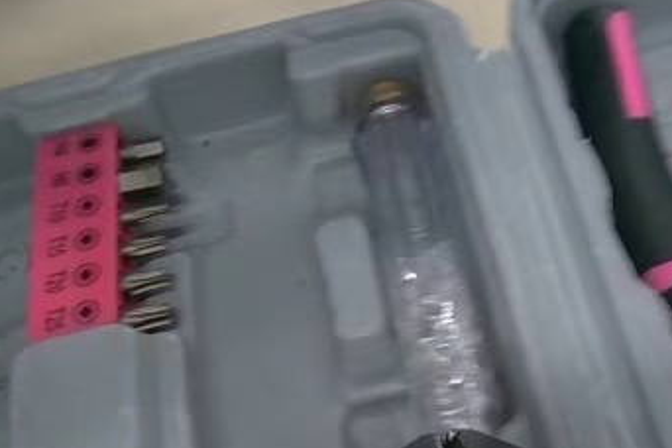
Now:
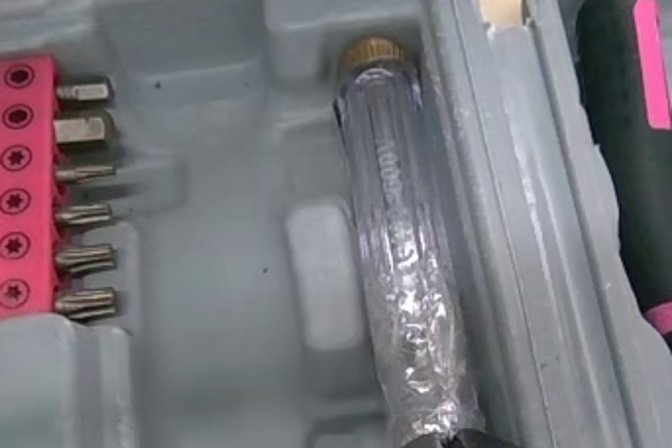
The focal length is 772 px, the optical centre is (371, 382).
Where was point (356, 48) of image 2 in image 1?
[369, 90]
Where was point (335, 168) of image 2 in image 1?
[357, 190]
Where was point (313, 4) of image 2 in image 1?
[328, 57]
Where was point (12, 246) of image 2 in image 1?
[85, 275]
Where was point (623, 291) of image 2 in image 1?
[619, 259]
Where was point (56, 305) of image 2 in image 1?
[121, 319]
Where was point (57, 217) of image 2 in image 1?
[123, 250]
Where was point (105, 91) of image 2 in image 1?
[159, 147]
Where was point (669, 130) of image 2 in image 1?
[648, 118]
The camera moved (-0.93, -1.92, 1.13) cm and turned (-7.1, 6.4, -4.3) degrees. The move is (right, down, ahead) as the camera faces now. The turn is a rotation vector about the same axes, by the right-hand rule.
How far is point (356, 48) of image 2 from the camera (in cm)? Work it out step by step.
Match in image 1: (369, 90)
Lens distortion: small
With the camera's turn undone = (369, 90) rotated by (7.1, -6.4, 4.3) degrees = (307, -30)
Parallax in y = -30 - 48 = -78 px
Pixels from centre = -30 - 382 = -412 px
Depth = (focal length · move down - pixels from centre · move ahead) / parallax = (772 · (-1.92) - (-412) · 1.13) / (-78) = (-1482.24 - (-465.56)) / (-78) = -1016.68 / (-78) = 13.0 cm
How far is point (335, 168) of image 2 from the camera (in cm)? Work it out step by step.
Match in image 1: (357, 190)
Lens distortion: small
With the camera's turn undone = (357, 190) rotated by (7.1, -6.4, 4.3) degrees = (287, 79)
Parallax in y = 79 - 168 = -89 px
Pixels from centre = 79 - 382 = -303 px
Depth = (focal length · move down - pixels from centre · move ahead) / parallax = (772 · (-1.92) - (-303) · 1.13) / (-89) = (-1482.24 - (-342.39)) / (-89) = -1139.85 / (-89) = 12.8 cm
